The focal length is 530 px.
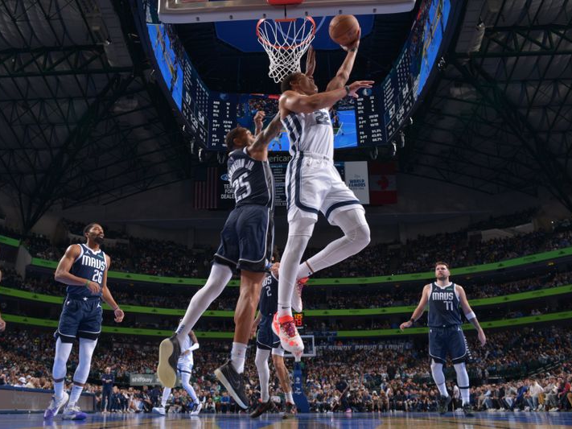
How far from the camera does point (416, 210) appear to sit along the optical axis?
39.8 meters

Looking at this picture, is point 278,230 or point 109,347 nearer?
point 109,347

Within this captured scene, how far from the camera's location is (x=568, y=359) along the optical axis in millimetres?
26590

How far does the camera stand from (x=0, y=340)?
28222 mm

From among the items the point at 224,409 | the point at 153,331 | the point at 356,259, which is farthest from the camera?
the point at 356,259

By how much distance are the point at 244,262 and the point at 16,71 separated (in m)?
21.6

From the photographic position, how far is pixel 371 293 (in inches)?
1595

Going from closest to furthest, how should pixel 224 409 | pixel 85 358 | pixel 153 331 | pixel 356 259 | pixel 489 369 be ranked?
pixel 85 358
pixel 224 409
pixel 489 369
pixel 153 331
pixel 356 259

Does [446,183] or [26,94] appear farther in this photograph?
[446,183]

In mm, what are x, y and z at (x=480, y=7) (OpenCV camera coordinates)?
(6528, -6937, 17966)

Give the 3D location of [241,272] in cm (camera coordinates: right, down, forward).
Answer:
(-38, 50, 456)

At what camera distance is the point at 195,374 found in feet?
100

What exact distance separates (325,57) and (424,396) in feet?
57.5

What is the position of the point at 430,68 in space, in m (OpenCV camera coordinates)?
(4.97, -5.02, 18.34)

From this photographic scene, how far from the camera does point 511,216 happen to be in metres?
38.4

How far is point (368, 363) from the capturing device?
32.8m

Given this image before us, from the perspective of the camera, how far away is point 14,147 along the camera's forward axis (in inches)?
1193

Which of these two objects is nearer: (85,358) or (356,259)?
(85,358)

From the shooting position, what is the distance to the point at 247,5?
6289 mm

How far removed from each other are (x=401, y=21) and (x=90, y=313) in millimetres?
22130

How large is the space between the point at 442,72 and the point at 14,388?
19882 mm

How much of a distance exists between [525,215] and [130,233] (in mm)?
29074

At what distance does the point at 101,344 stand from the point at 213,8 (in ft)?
109
